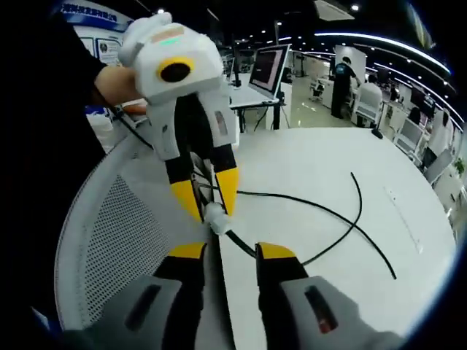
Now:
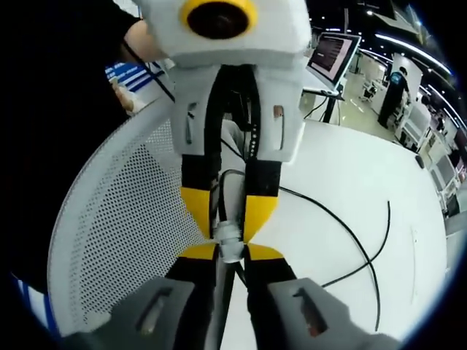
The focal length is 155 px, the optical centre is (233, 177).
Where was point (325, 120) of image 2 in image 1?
[274, 128]
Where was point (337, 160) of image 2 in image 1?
[292, 156]
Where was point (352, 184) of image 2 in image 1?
[312, 170]
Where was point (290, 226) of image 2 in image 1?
[264, 220]
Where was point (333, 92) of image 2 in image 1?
[274, 101]
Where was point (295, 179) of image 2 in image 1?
[258, 182]
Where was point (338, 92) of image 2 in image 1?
[278, 100]
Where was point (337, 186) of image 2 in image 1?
[297, 177]
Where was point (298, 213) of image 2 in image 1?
[268, 208]
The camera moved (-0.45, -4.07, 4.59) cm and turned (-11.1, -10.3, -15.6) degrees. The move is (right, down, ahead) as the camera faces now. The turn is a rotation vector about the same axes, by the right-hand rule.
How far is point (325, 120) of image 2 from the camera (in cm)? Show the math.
In image 1: (274, 128)
Lens distortion: too large to triangulate
Depth ≈ 61.9 cm
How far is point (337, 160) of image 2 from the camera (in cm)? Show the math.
In image 1: (292, 156)
Lens distortion: too large to triangulate
Depth ≈ 38.3 cm
